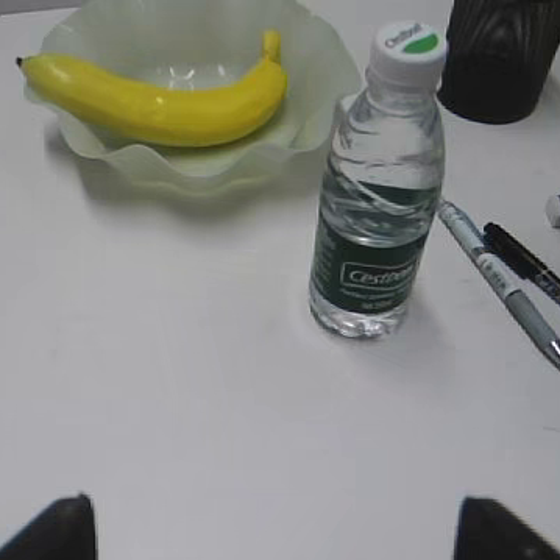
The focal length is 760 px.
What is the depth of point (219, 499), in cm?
37.7
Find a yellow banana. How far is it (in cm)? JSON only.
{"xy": [139, 109], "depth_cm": 49.9}
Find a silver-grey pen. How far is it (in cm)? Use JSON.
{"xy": [454, 219], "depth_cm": 49.6}
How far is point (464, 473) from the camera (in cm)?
38.9
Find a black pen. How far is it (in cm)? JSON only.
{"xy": [528, 265], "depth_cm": 46.9}
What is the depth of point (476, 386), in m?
0.42
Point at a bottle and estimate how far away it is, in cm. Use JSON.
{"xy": [382, 183], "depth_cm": 35.2}
